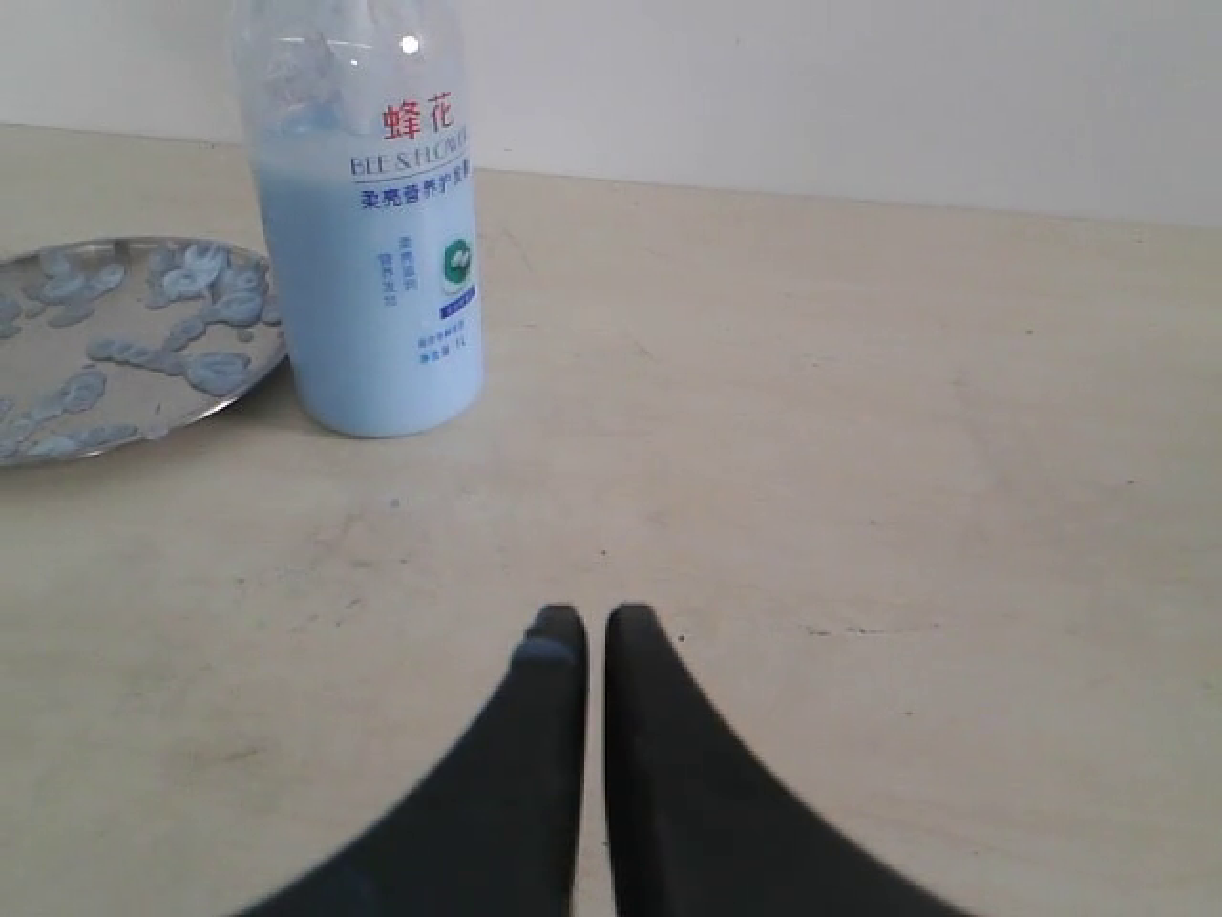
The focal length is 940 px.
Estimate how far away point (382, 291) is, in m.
0.38
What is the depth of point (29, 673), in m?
0.31
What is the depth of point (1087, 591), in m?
0.35
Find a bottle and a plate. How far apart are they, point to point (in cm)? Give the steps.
Bottle: pixel (373, 268), depth ~ 37.7 cm
Plate: pixel (144, 352), depth ~ 47.5 cm
Offset across the image ~ 14.1 cm
Depth offset = 47.5 - 37.7 = 9.8 cm
Total distance = sqrt(offset across the image**2 + depth offset**2) = sqrt(14.1**2 + 9.8**2) = 17.2 cm
